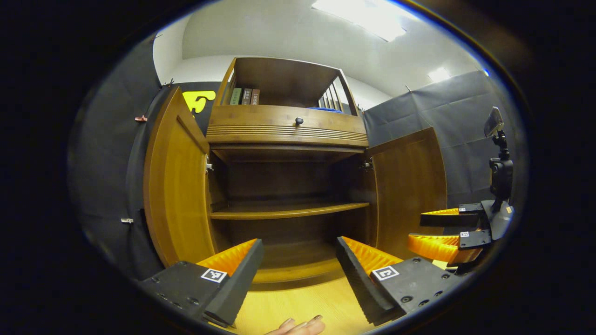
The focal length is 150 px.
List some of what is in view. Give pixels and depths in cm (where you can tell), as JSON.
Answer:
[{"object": "wooden shoe cabinet", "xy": [287, 139], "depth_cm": 45.4}, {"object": "round dark knob", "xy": [299, 121], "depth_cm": 45.9}, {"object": "pale wooden floor", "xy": [298, 307]}, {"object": "single inner shelf", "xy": [288, 210]}]

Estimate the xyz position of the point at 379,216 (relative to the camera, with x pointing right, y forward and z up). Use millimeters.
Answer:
(312, 467, -197)

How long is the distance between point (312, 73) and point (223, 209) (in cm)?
92.0

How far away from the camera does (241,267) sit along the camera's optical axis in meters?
0.088

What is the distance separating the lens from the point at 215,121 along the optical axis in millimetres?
407

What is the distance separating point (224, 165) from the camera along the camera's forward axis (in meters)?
0.631

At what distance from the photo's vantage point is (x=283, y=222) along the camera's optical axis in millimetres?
799

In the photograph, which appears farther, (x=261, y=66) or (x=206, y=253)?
(x=261, y=66)

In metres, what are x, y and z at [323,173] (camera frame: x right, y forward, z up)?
(0.167, 0.878, -0.027)

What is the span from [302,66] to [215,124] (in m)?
0.622

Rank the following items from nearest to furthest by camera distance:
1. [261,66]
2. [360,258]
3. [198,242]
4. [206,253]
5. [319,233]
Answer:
[360,258], [198,242], [206,253], [261,66], [319,233]

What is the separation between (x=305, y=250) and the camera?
0.717m

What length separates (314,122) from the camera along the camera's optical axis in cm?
49.6

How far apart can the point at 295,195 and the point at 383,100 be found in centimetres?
257.4

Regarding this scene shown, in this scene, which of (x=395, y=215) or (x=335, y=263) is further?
(x=335, y=263)

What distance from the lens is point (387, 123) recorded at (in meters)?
1.183

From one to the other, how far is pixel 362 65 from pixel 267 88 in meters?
1.893

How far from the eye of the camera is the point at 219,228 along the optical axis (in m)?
0.448
